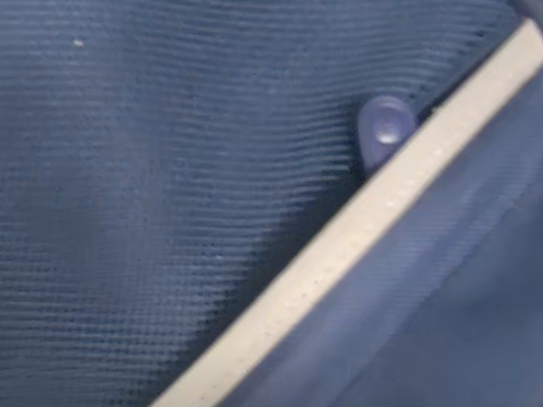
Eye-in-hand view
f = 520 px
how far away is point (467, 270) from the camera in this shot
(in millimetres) Estimated at 114 mm.
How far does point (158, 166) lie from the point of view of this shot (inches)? Approximately 4.3 in.
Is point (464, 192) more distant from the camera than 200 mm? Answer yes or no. no
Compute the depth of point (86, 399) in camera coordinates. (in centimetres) The camera is 9.2 cm from point (86, 399).
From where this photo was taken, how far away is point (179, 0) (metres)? Somewhere near 0.122 m.
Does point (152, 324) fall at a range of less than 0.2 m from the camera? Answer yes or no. yes
